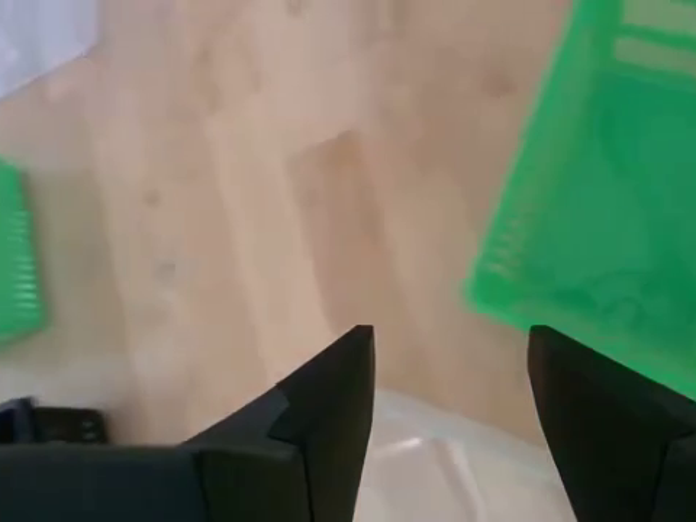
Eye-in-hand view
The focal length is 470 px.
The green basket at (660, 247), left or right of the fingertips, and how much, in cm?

10.6 cm right

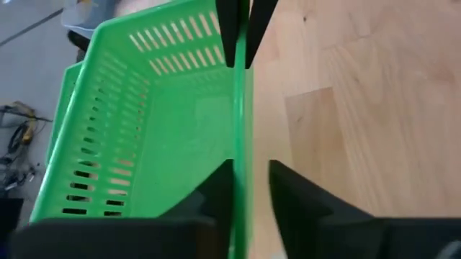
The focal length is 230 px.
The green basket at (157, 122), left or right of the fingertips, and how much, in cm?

7.2 cm left

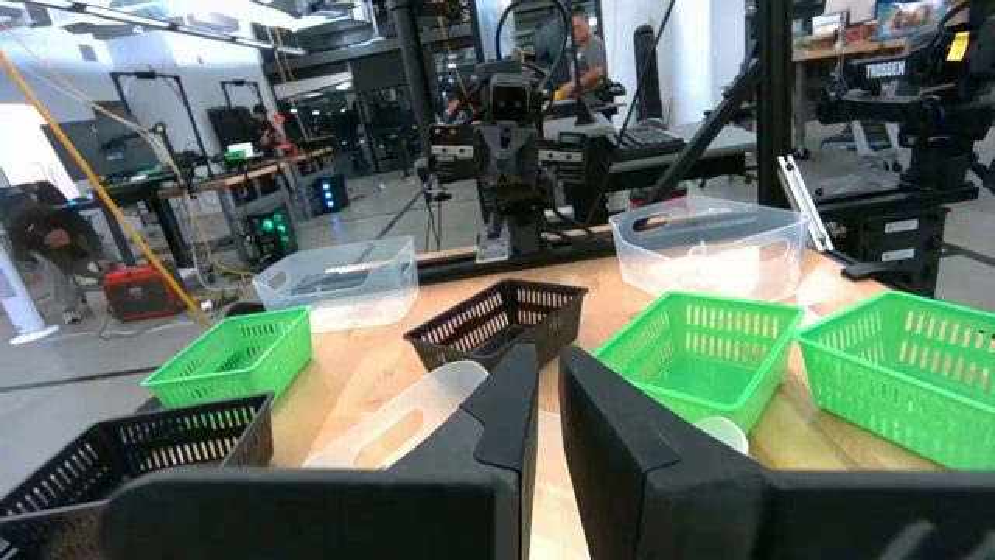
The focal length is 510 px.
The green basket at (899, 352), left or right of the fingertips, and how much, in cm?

29.1 cm right

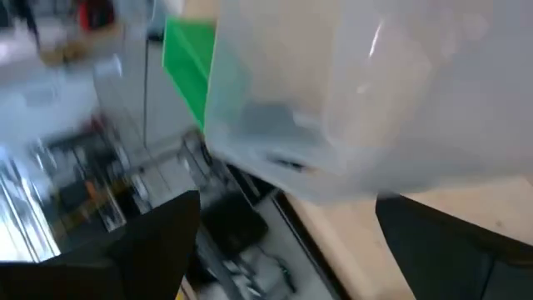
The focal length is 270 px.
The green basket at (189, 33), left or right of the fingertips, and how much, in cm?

12.8 cm left

